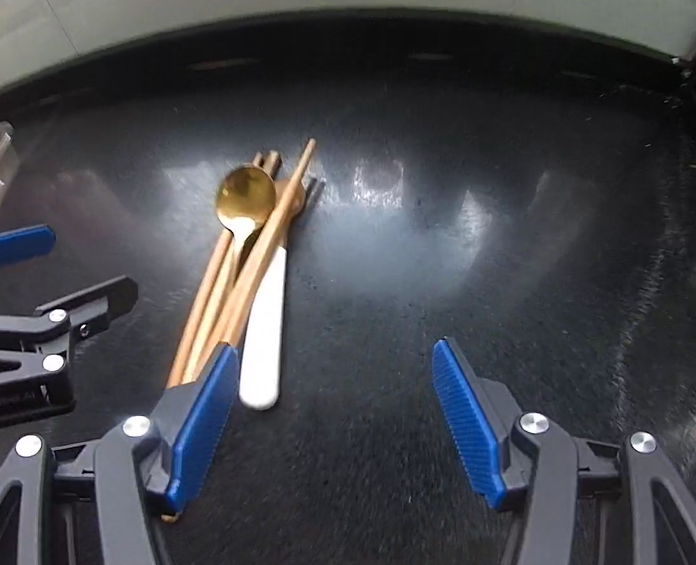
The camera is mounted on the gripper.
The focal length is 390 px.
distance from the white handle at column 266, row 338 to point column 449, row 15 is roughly 11.1 in
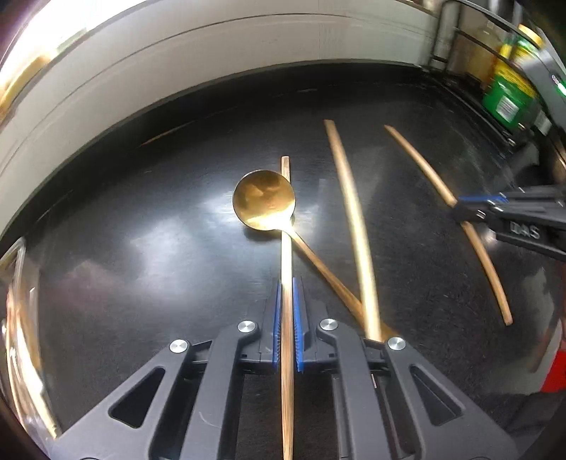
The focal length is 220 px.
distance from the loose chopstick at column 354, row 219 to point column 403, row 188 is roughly 2.4 in
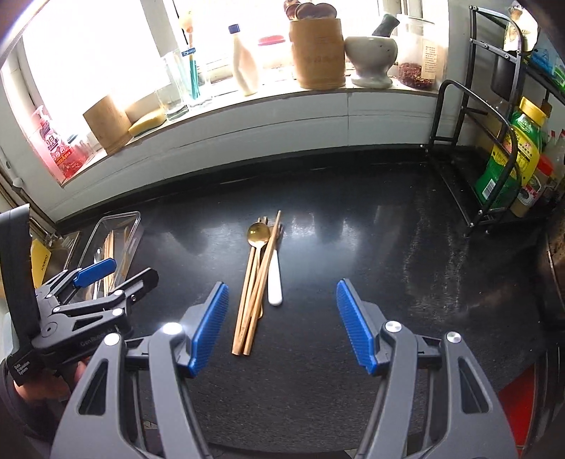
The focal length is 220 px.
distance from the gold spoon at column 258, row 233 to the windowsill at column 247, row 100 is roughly 9.6 in
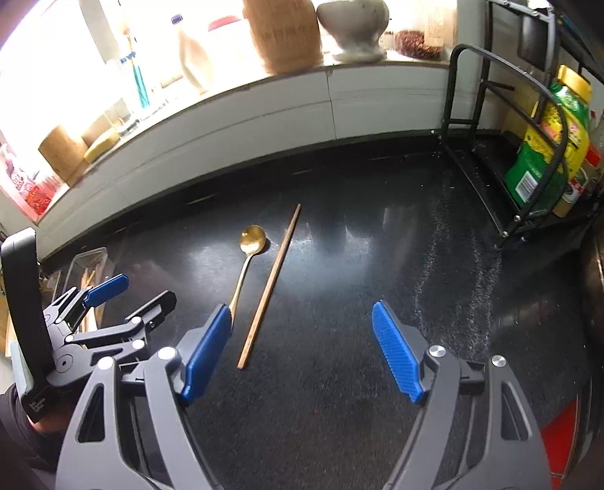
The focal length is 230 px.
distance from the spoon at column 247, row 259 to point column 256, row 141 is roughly 7.4 in
